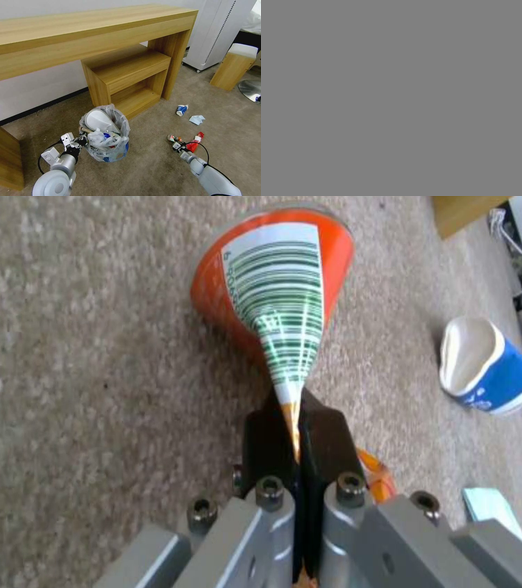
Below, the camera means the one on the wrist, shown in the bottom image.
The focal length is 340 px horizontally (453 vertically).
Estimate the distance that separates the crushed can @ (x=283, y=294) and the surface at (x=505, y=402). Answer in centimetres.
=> Best guess: 36.8 cm.
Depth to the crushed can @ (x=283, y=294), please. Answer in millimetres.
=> Somewhere near 113 mm.
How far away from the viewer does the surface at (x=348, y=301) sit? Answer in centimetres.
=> The depth is 23.3 cm.
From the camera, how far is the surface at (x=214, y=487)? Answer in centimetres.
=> I'd estimate 12.5 cm.
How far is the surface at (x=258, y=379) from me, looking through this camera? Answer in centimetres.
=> Around 15.7 cm.
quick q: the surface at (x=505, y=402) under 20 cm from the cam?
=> no
